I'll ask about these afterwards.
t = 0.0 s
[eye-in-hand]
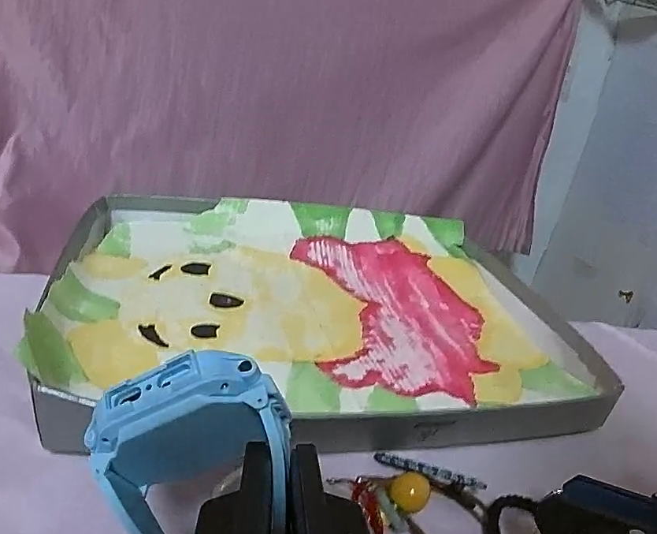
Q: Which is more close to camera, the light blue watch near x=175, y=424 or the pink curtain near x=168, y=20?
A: light blue watch
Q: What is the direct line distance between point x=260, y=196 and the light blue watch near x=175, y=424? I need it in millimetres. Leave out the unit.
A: 943
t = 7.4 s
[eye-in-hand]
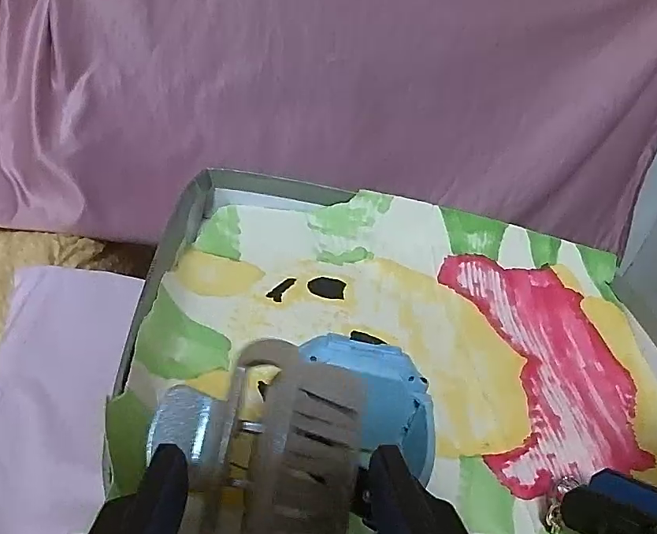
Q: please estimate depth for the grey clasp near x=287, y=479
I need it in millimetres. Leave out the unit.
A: 103
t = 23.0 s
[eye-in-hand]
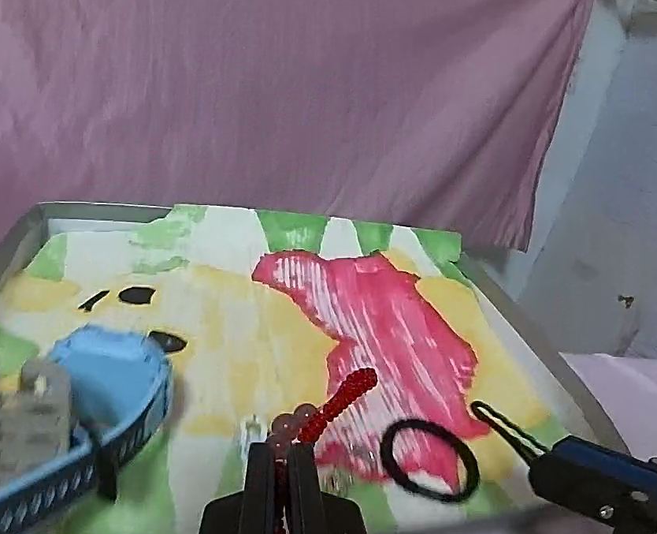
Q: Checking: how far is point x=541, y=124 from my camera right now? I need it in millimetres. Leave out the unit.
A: 1125
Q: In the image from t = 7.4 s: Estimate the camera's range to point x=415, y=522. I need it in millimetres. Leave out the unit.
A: 80
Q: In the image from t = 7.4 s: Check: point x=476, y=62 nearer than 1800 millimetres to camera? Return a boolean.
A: true
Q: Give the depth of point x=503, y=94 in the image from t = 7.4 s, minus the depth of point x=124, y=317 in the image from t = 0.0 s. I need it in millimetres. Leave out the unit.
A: 642
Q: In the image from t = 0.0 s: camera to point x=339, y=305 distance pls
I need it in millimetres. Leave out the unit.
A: 353
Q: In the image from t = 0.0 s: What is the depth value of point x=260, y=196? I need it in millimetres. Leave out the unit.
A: 1037
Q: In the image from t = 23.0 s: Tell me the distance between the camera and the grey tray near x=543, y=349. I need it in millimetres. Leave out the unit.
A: 317
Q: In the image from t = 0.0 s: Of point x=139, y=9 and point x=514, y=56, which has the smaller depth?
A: point x=139, y=9
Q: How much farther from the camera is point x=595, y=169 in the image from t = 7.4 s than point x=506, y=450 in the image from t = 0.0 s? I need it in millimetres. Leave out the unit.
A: 758
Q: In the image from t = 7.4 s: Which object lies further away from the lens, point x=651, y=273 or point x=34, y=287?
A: point x=651, y=273
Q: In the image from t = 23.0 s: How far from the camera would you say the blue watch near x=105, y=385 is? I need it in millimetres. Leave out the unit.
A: 182
